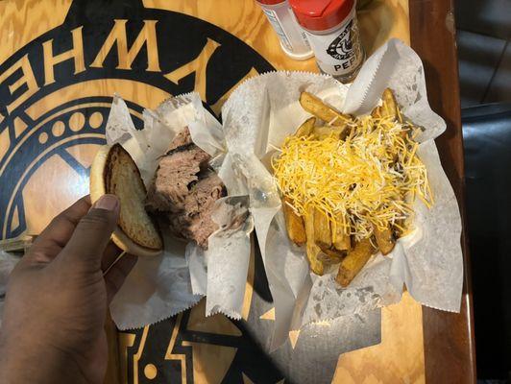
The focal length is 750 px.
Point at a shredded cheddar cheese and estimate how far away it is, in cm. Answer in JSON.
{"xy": [356, 176], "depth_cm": 67.3}
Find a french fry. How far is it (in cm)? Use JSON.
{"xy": [312, 245], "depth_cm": 69.6}
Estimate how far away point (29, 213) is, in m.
0.873
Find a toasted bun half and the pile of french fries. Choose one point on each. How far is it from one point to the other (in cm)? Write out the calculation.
Toasted bun half: at (130, 198), depth: about 73.3 cm
Pile of french fries: at (315, 220), depth: about 68.8 cm
Offset in the image plane: about 17.8 cm
Depth offset = 73.3 - 68.8 = 4.5 cm
Straight-line distance = sqrt(offset in the image plane^2 + depth offset^2) = sqrt(17.8^2 + 4.5^2) = 18.4 cm
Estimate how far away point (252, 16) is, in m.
0.811
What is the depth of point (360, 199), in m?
0.675
